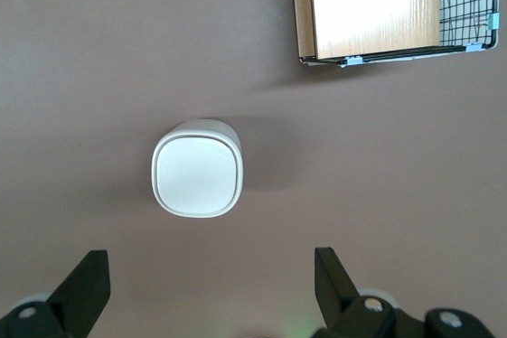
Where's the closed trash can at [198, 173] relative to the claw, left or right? left
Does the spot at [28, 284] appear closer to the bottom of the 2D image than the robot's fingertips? yes
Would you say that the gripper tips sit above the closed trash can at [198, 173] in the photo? no
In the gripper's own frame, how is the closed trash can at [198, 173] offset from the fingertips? left by 4.8 centimetres, then down by 6.1 centimetres, then forward by 34.5 centimetres
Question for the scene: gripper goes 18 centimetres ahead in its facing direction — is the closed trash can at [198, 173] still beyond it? yes
